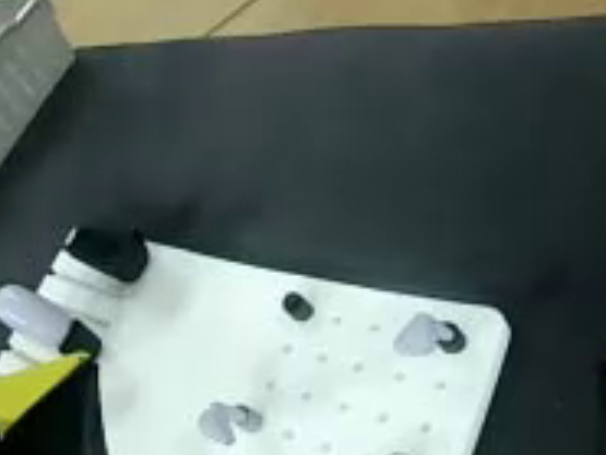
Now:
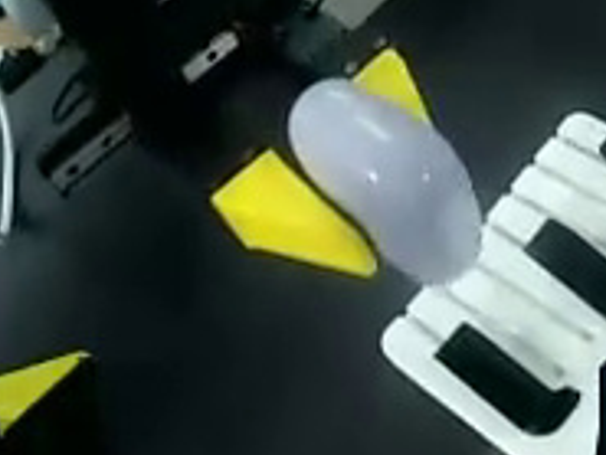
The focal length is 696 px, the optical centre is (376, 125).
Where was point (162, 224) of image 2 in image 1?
out of view
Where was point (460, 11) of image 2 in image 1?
[31, 174]
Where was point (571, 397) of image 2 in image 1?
hidden
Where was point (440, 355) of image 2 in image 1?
out of view
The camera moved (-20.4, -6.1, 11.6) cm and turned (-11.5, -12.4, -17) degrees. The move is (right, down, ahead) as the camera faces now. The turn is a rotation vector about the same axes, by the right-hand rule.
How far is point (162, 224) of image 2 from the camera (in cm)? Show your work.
Match in image 1: out of view, so can't triangulate
Estimated depth ≈ 40.6 cm
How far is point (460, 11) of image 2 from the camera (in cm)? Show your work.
Match in image 1: (31, 174)
Lens distortion: too large to triangulate
Estimated depth ≈ 44.0 cm
